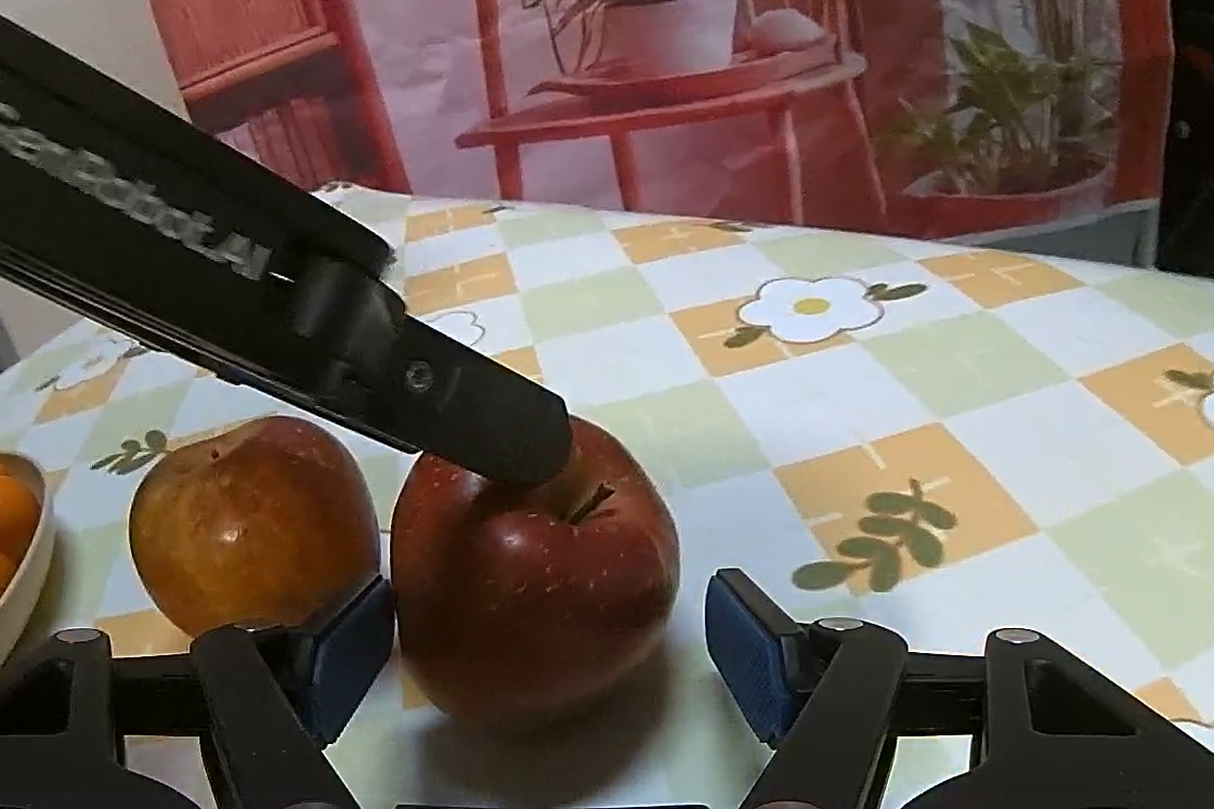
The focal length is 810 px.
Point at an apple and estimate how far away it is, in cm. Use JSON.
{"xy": [532, 599], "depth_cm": 12.3}
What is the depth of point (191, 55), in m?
0.736
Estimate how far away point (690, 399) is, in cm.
26.6
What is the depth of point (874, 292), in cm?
30.0
